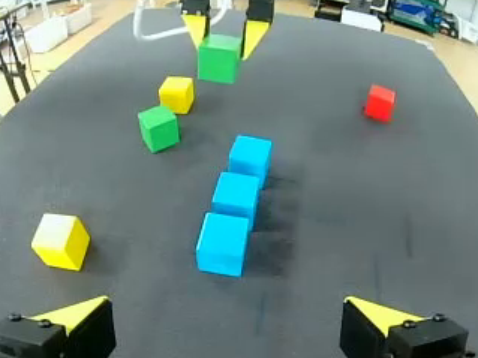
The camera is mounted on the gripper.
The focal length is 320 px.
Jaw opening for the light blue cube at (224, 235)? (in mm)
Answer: 29
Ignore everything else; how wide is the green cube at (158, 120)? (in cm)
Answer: 3.5
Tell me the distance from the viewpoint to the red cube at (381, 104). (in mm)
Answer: 332
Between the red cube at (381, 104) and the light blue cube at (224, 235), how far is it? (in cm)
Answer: 25.4
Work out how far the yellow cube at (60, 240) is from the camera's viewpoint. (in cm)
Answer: 19.1
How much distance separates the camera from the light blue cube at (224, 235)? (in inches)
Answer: 7.9
